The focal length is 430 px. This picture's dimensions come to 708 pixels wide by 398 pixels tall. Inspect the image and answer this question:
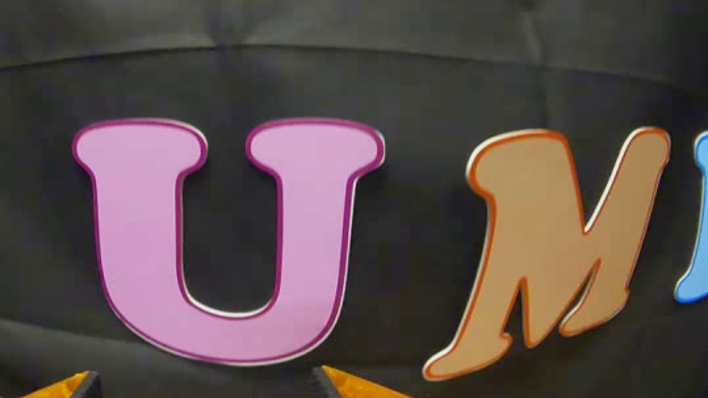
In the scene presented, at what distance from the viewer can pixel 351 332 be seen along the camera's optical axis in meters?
0.41

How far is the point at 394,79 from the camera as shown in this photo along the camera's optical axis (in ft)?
1.24

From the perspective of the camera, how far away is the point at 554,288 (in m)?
0.42

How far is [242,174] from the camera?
37.9 centimetres

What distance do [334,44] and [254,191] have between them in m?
0.18

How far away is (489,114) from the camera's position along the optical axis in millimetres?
391

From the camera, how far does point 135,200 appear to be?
0.37 metres

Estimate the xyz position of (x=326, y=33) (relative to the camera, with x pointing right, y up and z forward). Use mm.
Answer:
(-17, 177, 369)

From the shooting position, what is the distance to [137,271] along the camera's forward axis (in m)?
0.39

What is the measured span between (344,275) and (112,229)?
0.25m

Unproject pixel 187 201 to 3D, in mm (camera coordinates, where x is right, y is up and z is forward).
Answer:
(-161, -4, 381)

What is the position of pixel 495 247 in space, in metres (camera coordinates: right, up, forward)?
(0.142, -0.053, 0.389)

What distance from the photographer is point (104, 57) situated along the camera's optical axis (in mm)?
350

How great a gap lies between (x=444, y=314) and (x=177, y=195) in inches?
12.01

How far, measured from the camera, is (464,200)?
39.3 centimetres

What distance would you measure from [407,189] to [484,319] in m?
0.18

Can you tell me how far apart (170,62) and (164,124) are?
0.237 feet

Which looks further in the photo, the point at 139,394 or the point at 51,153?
the point at 139,394

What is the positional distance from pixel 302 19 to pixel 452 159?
20.7 cm

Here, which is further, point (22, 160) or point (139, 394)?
point (139, 394)
